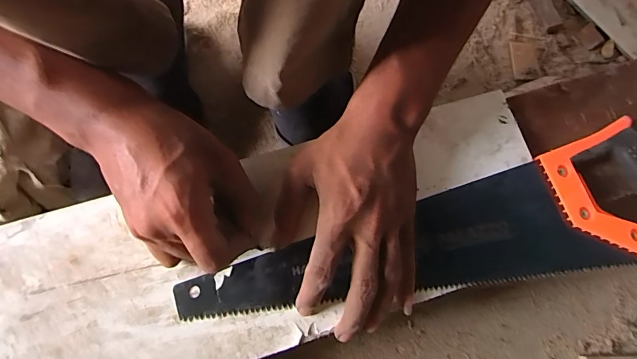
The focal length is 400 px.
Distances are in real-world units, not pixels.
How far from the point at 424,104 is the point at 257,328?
0.662 ft

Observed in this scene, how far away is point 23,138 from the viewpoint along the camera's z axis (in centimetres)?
39.8

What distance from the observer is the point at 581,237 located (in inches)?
11.98

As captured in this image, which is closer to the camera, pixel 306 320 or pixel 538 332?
pixel 306 320

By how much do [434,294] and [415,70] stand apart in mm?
167

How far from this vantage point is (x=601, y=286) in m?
0.383

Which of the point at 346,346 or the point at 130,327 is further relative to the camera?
the point at 346,346

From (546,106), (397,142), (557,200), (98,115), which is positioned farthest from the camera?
(546,106)

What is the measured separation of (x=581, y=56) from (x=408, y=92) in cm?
33.9

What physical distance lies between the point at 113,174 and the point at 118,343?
12.2 cm

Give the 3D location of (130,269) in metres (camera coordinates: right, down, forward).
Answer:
(-0.136, 0.067, 0.307)

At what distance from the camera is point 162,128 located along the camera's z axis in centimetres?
26.0

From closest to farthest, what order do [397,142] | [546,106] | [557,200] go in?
[397,142], [557,200], [546,106]

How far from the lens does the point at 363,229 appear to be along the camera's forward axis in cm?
26.9

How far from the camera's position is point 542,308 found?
1.250ft

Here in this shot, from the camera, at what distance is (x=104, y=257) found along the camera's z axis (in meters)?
0.310

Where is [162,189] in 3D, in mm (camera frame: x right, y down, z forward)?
(-90, 6, 245)

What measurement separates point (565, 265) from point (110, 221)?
13.92 inches

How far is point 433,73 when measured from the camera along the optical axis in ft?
0.909

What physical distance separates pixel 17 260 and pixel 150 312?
10.5 cm

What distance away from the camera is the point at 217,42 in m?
0.498

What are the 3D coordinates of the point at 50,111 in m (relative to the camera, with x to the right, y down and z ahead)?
(-0.160, -0.041, 0.259)

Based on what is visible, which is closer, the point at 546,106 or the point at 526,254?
the point at 526,254
